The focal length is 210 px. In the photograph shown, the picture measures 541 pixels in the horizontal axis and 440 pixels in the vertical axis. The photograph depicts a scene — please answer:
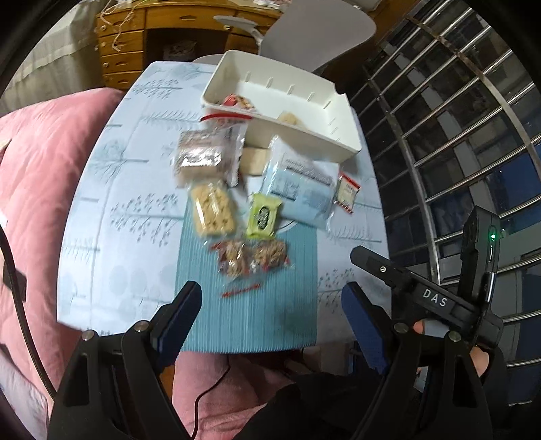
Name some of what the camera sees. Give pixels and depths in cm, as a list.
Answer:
- bin (304, 102): 51.9 cm
- table (101, 210): 27.5 cm

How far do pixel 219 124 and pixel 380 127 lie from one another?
2.100 ft

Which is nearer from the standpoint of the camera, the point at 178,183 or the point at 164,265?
the point at 164,265

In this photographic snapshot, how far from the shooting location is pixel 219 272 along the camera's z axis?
1.046ft

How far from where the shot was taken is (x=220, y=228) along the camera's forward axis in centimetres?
31.1

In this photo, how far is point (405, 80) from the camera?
491 mm

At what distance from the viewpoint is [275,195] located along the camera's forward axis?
349 millimetres

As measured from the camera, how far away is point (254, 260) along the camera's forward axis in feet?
1.061

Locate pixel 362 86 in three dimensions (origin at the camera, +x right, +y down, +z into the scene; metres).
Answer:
(0.430, -0.646, 0.713)

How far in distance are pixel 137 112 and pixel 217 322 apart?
18.07 inches

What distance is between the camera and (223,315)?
301mm

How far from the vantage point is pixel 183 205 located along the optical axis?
330 millimetres

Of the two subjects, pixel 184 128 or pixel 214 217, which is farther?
pixel 184 128

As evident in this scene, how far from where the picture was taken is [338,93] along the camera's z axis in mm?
892

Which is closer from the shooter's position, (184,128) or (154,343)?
(154,343)

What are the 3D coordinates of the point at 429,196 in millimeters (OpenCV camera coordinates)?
(475, -96, 475)

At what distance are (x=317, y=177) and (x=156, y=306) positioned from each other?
13.68 inches

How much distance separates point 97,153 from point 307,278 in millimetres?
482
